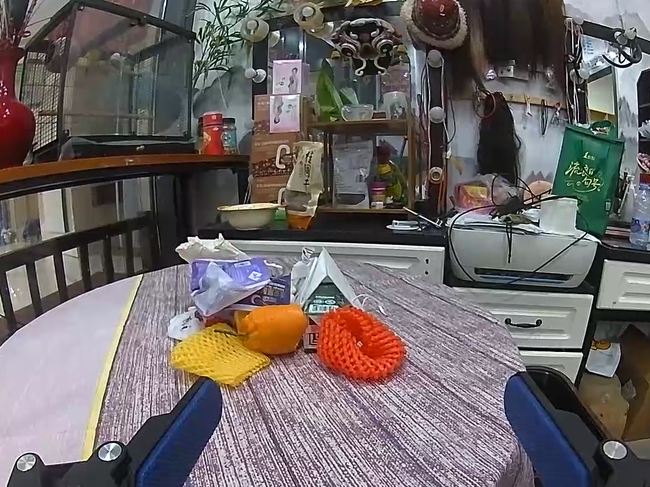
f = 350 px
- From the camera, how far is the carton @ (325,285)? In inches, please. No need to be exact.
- 17 inches
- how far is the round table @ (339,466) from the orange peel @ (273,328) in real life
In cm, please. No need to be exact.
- 17 centimetres
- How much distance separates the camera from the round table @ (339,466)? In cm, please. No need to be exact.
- 23 centimetres
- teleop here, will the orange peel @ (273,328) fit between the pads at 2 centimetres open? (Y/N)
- N
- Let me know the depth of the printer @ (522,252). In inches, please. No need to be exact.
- 32 inches
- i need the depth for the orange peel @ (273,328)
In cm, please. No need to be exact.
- 35 centimetres
